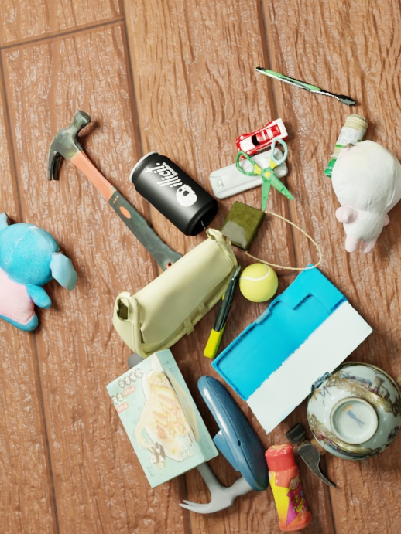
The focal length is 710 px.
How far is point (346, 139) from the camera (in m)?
1.158
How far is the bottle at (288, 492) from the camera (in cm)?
116.8
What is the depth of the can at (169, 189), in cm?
121.5
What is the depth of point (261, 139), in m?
1.203
